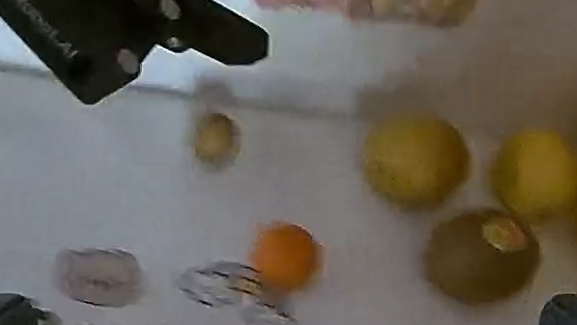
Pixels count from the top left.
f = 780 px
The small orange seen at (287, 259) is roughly 0.033 m across.
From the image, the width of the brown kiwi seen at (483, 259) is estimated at 0.064 m.
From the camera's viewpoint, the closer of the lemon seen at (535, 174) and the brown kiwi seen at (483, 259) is the brown kiwi.
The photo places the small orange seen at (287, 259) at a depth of 0.377 m.
